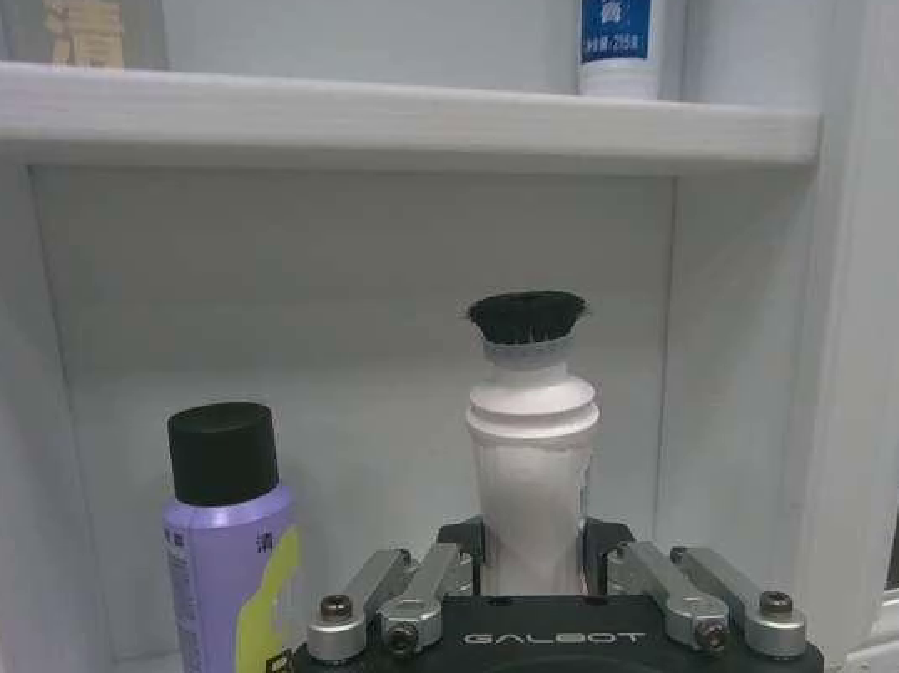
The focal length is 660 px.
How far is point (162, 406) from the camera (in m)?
0.259
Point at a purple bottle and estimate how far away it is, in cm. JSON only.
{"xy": [231, 530], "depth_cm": 21.3}
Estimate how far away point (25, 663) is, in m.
0.193
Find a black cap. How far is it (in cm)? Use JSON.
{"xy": [223, 455], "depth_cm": 21.0}
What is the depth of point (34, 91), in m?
0.152
